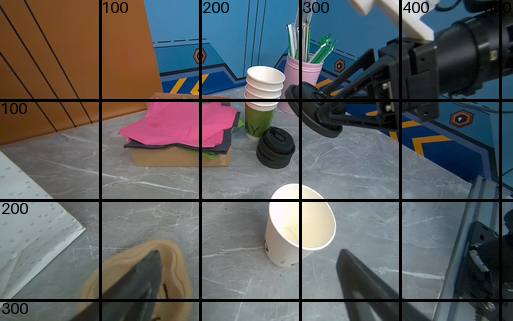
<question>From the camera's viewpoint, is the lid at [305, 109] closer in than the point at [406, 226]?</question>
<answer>yes</answer>
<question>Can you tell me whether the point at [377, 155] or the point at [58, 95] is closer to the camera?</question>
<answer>point at [58, 95]</answer>
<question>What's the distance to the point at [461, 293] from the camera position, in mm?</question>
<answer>296</answer>
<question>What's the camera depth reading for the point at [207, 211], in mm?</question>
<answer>342</answer>
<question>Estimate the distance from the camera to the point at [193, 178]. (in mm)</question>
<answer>390</answer>
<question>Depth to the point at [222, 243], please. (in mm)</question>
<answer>306</answer>
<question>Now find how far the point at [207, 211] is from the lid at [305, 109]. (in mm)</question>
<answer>245</answer>
